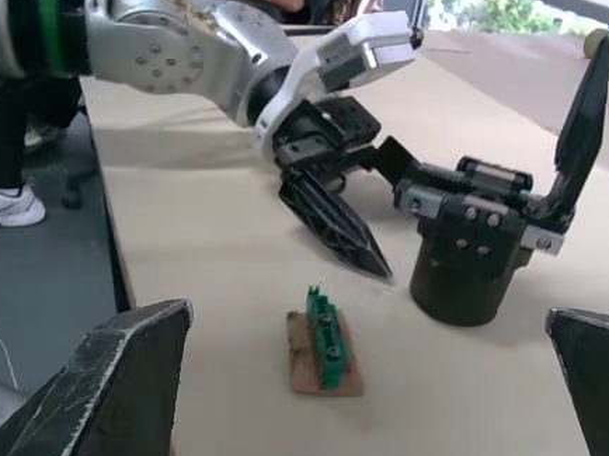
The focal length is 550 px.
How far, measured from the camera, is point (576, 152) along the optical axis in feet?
0.722

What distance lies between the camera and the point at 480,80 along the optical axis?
579 millimetres

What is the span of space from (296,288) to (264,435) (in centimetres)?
8.6

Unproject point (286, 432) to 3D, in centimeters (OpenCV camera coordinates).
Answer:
(-0.6, 7.4, 19.5)

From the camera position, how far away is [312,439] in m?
0.194

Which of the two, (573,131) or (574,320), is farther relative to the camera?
(573,131)

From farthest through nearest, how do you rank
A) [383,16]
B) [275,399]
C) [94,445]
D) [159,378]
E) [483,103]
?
[483,103] → [383,16] → [275,399] → [159,378] → [94,445]

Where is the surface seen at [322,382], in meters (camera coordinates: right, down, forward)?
(0.007, 0.061, 0.215)

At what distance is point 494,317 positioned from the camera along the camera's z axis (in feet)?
0.847

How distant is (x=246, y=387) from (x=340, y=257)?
0.100m

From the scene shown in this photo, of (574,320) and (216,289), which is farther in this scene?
(216,289)

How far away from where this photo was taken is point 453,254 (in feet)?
0.786

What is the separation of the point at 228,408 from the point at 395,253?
135 millimetres

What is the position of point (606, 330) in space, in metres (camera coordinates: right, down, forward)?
(0.047, 0.016, 0.081)

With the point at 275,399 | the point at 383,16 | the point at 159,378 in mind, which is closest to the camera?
the point at 159,378

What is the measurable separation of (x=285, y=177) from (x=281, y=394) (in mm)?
133

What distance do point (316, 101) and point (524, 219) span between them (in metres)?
0.142

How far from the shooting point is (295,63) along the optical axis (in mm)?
311

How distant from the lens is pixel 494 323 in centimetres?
25.8

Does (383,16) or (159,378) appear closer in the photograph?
(159,378)

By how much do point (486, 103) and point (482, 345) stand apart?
337 mm

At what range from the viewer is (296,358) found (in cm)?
22.7

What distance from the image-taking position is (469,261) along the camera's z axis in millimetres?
238
